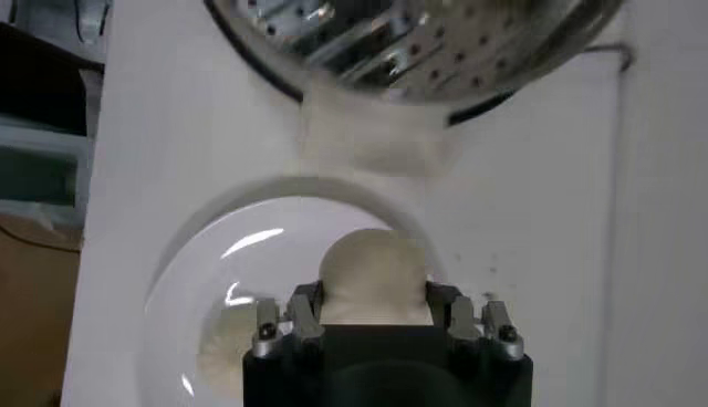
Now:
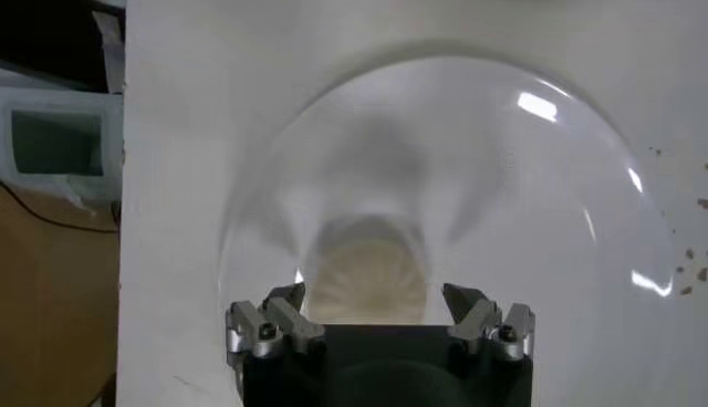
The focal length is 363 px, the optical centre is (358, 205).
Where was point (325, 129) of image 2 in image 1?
[220, 234]
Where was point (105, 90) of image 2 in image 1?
[84, 133]
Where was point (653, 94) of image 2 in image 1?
[449, 216]
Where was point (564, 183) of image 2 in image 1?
hidden
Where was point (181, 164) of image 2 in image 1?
[125, 247]
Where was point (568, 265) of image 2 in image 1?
hidden
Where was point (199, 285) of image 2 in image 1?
[130, 328]
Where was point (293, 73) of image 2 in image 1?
[206, 191]
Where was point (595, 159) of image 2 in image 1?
hidden
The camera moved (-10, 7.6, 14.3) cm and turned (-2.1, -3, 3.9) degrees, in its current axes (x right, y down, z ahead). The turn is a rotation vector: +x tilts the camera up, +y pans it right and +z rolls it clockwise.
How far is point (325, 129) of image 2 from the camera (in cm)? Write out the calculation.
In image 1: (220, 234)
Lens distortion: small
Corrected for the turn = (220, 234) rotated by (2.1, 3, -3.9) degrees = (243, 229)
Shift in y = 229 - 129 = 100 px
Pixels from centre = 229 - 205 = 24 px
Depth = (focal length · move down - pixels from centre · move ahead) / shift = (363 · 7.6 - 24 · 14.3) / 100 = (2758.8 - 343.2) / 100 = 2415.6 / 100 = 24.2 cm
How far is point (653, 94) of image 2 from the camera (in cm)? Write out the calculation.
In image 1: (449, 216)
Lens distortion: small
Corrected for the turn = (449, 216) rotated by (2.1, 3, -3.9) degrees = (470, 196)
Shift in x = 470 - 653 = -183 px
Pixels from centre = 470 - 358 = 112 px
Depth = (focal length · move right - pixels from centre · move ahead) / shift = (363 · (-10) - 112 · 14.3) / (-183) = (-3630 - 1601.6) / (-183) = -5231.6 / (-183) = 28.6 cm
